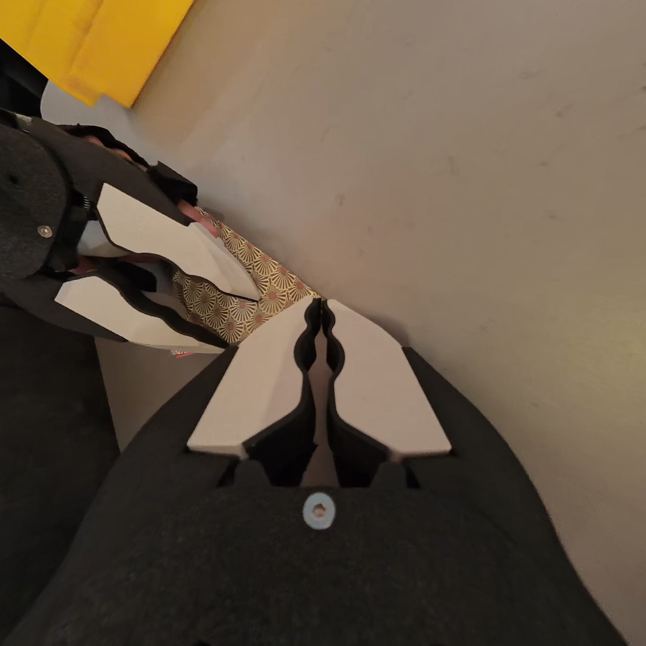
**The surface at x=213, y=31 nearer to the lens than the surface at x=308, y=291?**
No

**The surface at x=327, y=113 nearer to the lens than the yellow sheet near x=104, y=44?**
Yes

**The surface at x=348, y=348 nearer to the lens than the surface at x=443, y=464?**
No

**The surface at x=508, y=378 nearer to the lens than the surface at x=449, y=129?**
Yes

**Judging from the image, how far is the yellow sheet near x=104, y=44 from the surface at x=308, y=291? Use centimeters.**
30.6 cm

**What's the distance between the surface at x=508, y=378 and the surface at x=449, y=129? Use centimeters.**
11.7 cm

